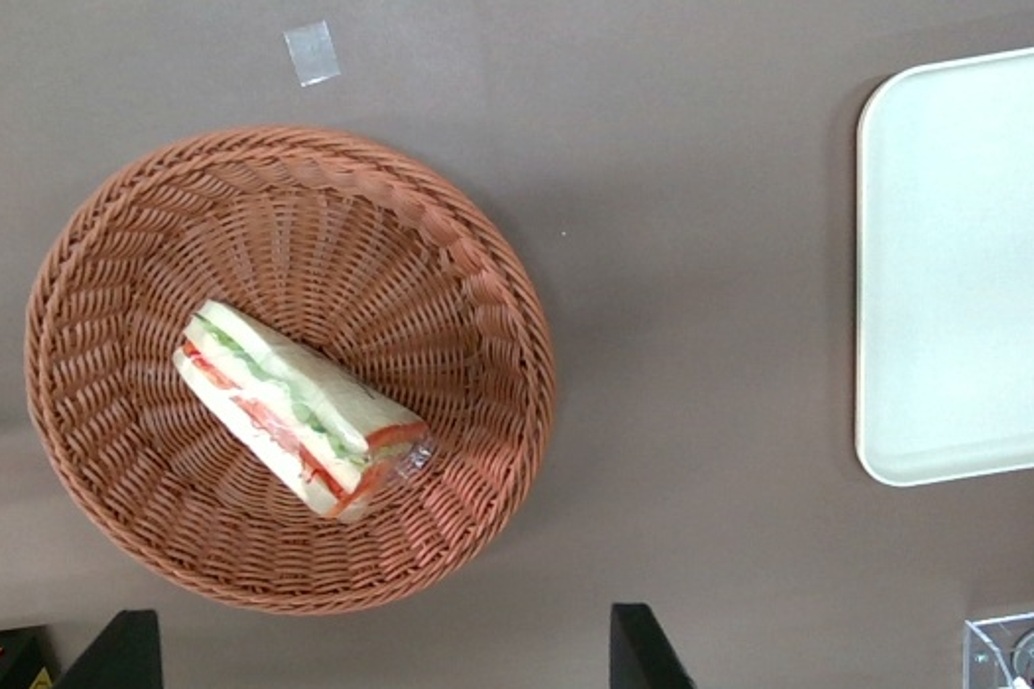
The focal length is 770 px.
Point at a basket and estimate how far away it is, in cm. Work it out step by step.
Location: (115, 447)
Edge pixels: (26, 371), (554, 371)
Apparent size = 554 − 26 = 528 px
True size ≈ 29.4 cm
Depth = focal length × true size ÷ apparent size = 770 × 29.4 ÷ 528 = 42.9 cm
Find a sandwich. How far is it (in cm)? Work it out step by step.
Location: (302, 410)
Edge pixels: (262, 464), (326, 360)
Apparent size = √((326 − 262)² + (464 − 360)²) = 122 px
True size ≈ 6.7 cm
Depth = focal length × true size ÷ apparent size = 770 × 6.7 ÷ 122 = 42.3 cm
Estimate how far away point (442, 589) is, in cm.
53.4
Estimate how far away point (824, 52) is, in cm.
42.3
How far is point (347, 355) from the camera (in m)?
0.461
